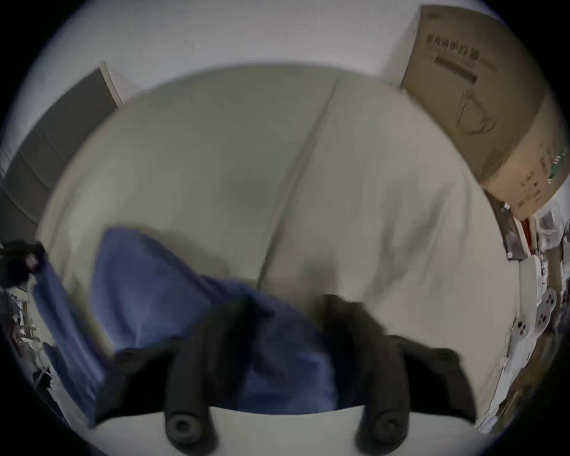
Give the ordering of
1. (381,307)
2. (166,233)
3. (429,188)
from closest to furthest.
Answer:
(381,307) → (166,233) → (429,188)

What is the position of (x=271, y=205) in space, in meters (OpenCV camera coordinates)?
(-0.011, -0.018, 0.132)

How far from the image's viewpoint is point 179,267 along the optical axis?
10.4 centimetres

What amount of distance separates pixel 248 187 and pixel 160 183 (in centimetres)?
10.3

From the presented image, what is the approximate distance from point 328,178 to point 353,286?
94mm

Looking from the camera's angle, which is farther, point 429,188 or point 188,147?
point 188,147

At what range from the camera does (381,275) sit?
4.24 inches

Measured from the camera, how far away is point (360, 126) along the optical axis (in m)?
0.19

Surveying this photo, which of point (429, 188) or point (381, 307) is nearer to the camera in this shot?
point (381, 307)

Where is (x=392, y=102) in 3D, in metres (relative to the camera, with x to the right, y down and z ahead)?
(0.233, -0.271, 0.247)

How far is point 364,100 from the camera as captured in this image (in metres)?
0.23

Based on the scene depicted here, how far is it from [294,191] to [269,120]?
121 mm

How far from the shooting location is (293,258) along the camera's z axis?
0.374 ft

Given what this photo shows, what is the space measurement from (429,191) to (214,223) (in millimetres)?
225

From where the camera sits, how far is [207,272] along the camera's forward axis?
0.356 feet

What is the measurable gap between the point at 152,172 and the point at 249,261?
6.55 inches

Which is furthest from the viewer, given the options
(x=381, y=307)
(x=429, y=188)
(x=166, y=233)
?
(x=429, y=188)

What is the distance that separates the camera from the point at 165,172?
5.99 inches

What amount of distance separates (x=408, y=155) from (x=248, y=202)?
20.7cm

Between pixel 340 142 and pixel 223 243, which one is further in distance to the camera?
pixel 340 142

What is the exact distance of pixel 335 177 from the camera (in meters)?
0.14

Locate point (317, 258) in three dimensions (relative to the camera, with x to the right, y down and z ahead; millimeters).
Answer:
(22, 21, 114)

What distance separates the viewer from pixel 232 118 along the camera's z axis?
0.19m
